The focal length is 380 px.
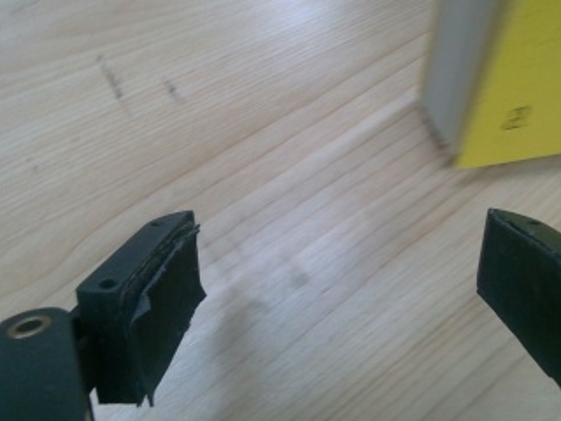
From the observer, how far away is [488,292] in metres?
0.093

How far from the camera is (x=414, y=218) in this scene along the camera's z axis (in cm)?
14.2

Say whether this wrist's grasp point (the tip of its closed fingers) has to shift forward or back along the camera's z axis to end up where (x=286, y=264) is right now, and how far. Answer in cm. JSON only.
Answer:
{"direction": "forward", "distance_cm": 2.5}

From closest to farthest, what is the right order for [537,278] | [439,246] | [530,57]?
1. [537,278]
2. [530,57]
3. [439,246]

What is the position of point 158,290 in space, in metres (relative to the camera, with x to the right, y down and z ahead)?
(-0.024, 0.016, 0.077)

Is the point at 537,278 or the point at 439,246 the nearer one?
the point at 537,278

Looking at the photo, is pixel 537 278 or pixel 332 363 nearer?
pixel 537 278

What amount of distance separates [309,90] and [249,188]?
54 mm

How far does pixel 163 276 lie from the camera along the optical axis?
3.10 inches

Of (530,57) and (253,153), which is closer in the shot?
(530,57)

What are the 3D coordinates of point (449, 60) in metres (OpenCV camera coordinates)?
(0.061, -0.054, 0.134)

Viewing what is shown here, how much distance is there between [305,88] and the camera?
0.554 ft

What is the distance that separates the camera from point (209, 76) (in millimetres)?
175

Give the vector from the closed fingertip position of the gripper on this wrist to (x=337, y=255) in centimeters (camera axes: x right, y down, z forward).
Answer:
(0.5, 0.9, 2.5)

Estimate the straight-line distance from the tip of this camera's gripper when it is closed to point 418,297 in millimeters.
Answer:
44

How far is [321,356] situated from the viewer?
0.125m

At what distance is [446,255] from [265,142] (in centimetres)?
8.3

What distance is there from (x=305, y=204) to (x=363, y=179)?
0.025 meters

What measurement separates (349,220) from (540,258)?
7.5cm

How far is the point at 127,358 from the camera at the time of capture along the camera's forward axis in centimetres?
6.6

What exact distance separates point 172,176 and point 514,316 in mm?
125

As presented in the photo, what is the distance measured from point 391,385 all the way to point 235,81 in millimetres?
138

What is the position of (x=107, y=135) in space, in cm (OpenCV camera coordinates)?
(-7.3, -3.1, 16.4)

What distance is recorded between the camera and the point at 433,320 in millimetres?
127

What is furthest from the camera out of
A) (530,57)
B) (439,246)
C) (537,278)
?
(439,246)

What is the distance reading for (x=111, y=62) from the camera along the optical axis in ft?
0.596

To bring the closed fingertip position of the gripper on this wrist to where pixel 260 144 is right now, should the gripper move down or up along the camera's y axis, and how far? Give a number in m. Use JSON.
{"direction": "up", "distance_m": 0.035}
